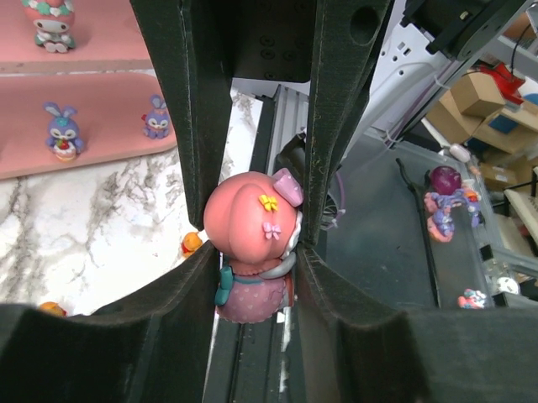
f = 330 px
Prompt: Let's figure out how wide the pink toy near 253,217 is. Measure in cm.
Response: 3.0

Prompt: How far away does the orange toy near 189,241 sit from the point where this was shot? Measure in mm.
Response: 453

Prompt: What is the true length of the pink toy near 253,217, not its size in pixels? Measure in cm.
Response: 5.8

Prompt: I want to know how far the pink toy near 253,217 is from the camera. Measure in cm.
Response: 11.1

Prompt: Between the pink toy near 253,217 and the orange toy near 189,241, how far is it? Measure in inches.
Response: 14.2

